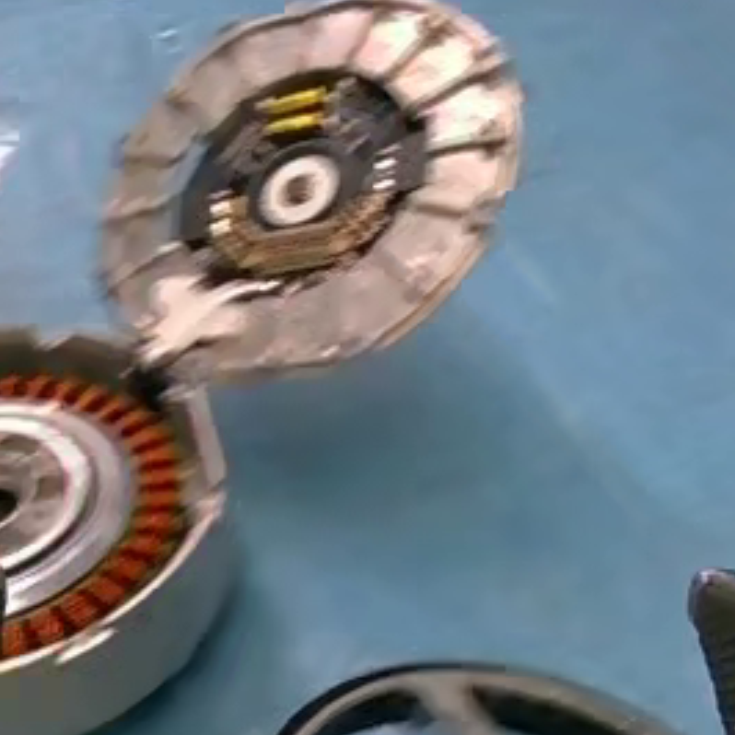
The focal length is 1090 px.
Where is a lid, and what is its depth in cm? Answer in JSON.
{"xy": [316, 175], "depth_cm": 22.8}
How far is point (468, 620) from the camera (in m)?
0.217
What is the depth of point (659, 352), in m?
0.272
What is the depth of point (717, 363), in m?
0.269
